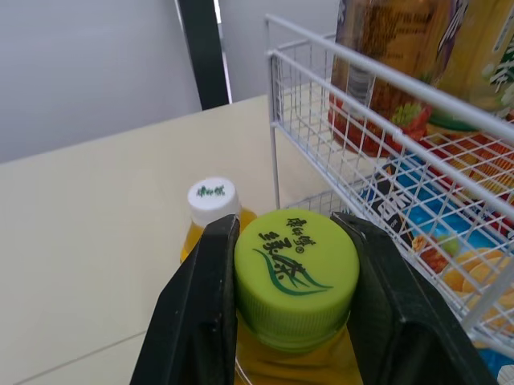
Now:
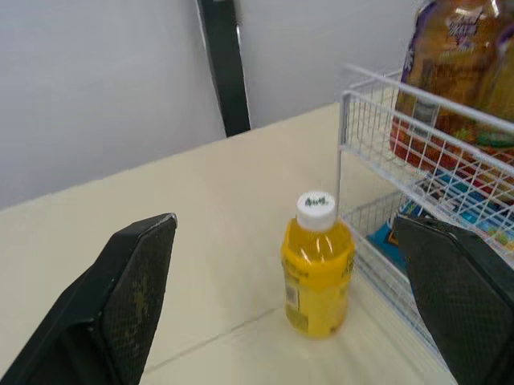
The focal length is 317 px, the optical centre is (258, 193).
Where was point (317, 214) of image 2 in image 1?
[208, 207]
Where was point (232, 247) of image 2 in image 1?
[171, 233]
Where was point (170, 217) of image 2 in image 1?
on the gripper
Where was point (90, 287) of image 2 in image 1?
on the gripper
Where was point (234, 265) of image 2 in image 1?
[169, 253]
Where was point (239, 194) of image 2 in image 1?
[192, 175]
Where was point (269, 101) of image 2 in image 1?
[250, 74]
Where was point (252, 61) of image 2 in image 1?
[231, 28]
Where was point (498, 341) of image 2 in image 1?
on the gripper
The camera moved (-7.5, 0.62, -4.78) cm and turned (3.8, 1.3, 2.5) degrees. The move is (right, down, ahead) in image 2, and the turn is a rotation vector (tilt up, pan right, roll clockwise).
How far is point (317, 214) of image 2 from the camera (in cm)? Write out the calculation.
In image 1: (208, 207)
Lens distortion: small
With the camera's turn undone = (208, 207) rotated by (-3.8, -1.3, -2.5) degrees = (201, 231)
Shift in x = 201 - 317 = -116 px
Pixels from centre = 201 - 258 = -57 px
Depth = (focal length · move right - pixels from centre · move ahead) / shift = (317 · (-7.5) - (-57) · (-4.78)) / (-116) = (-2377.5 - 272.46) / (-116) = -2649.96 / (-116) = 22.8 cm
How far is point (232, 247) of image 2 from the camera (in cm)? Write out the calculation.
In image 1: (171, 233)
Lens distortion: small
With the camera's turn undone = (171, 233) rotated by (-3.8, -1.3, -2.5) degrees = (165, 259)
Shift in x = 165 - 232 = -67 px
Pixels from centre = 165 - 258 = -93 px
Depth = (focal length · move right - pixels from centre · move ahead) / shift = (317 · (-7.5) - (-93) · (-4.78)) / (-67) = (-2377.5 - 444.54) / (-67) = -2822.04 / (-67) = 42.1 cm
